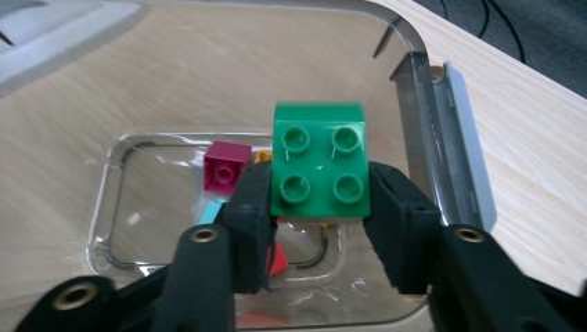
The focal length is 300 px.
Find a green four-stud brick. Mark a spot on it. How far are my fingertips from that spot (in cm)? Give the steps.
Where the fingertips would meet: pixel (316, 183), depth ≈ 11.2 cm
Green four-stud brick: pixel (319, 162), depth ≈ 9.6 cm
Ahead = object depth - fingertip depth = 9.6 - 11.2 = -1.6 cm
Right of the fingertips ≈ 0.0 cm
Down from the fingertips ≈ -0.8 cm
Distance = √(ahead² + right² + down²) = √((-1.6)² + 0.0² + (-0.8)²) = 1.8 cm
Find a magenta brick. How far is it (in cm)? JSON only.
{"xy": [226, 169], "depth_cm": 23.4}
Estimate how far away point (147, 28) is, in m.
0.291
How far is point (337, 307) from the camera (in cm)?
22.6
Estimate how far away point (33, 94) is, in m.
0.273
